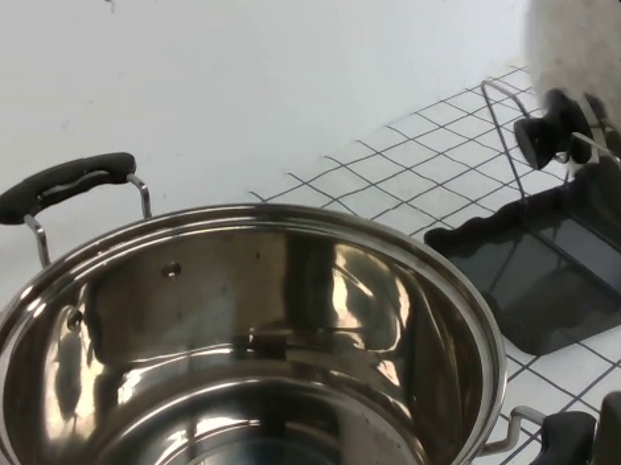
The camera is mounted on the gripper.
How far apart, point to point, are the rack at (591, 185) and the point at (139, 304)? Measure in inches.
around 14 inches
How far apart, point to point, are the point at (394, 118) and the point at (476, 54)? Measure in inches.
around 5 inches
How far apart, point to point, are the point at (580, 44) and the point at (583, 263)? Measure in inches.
around 7 inches
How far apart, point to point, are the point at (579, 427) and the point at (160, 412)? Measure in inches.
around 10 inches
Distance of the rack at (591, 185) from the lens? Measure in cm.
around 62 centimeters
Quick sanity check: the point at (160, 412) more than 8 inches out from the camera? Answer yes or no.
yes
